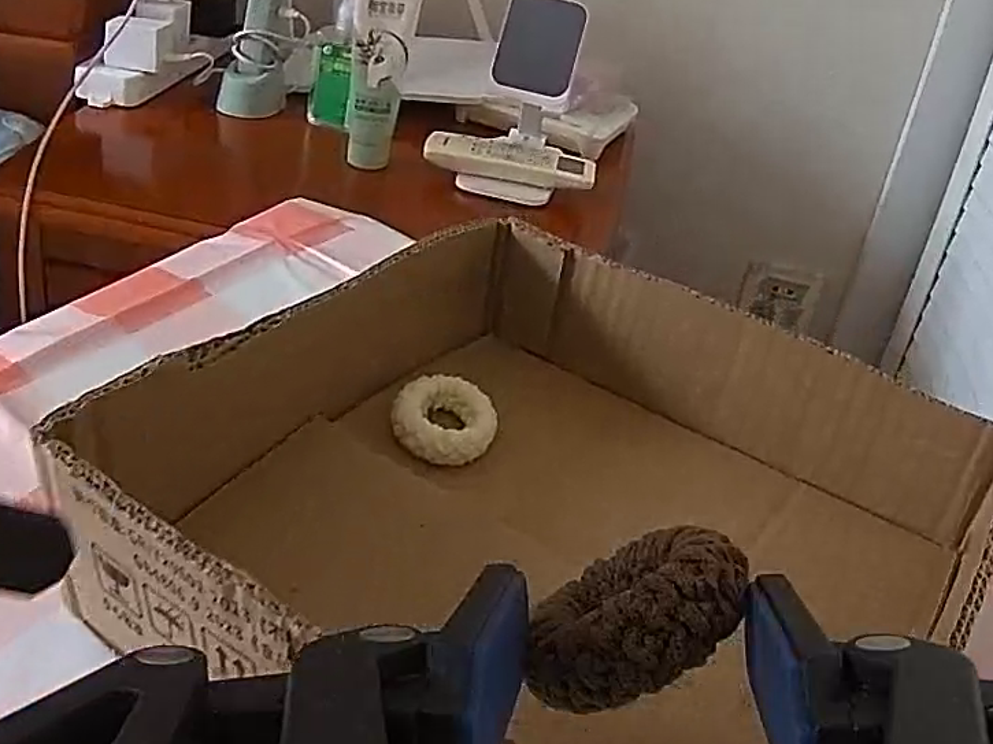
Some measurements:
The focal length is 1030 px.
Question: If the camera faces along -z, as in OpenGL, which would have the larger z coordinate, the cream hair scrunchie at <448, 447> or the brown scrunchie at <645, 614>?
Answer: the brown scrunchie

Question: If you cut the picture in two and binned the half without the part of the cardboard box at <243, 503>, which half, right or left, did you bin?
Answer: right

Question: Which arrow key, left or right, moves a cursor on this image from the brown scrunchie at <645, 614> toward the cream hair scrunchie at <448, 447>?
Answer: left

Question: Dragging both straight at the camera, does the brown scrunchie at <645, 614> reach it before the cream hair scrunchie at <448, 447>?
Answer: yes

